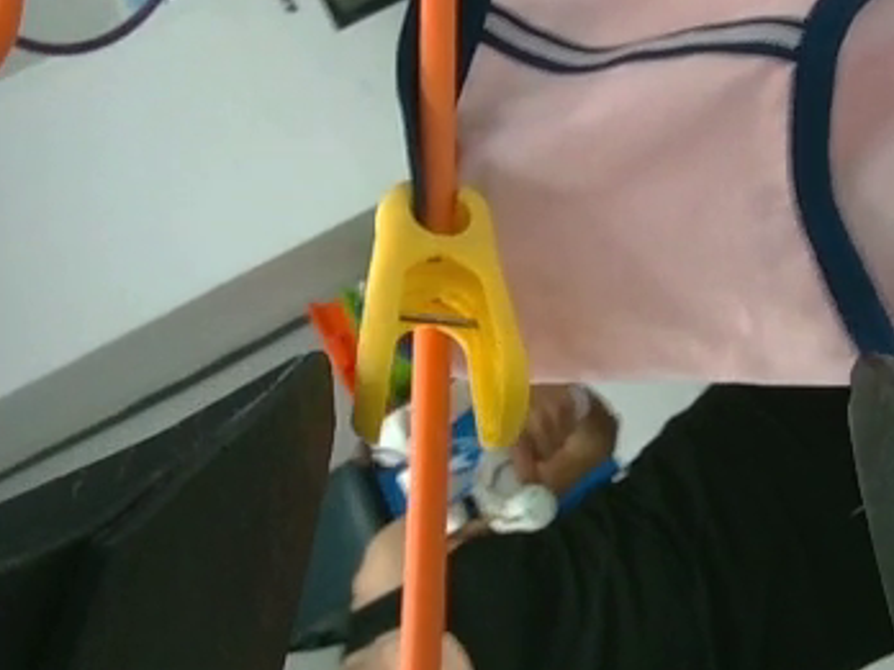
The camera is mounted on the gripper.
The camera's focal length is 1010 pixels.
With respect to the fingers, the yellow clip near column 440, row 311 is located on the left.
